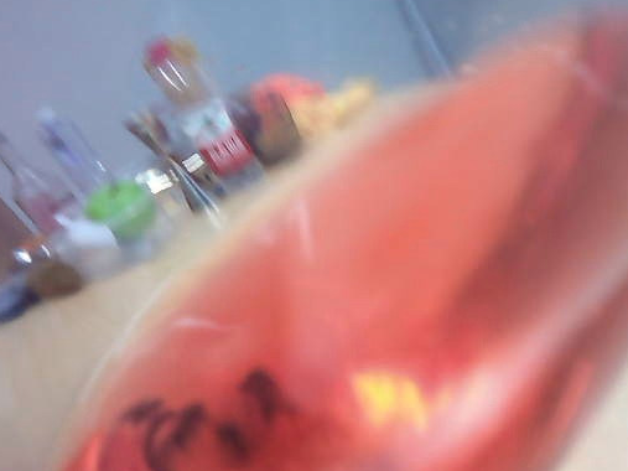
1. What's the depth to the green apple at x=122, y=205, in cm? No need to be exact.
76 centimetres
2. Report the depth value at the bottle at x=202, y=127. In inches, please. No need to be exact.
32 inches
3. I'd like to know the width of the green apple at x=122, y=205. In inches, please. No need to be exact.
4 inches
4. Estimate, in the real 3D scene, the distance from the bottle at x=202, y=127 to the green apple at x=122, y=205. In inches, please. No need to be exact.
6 inches
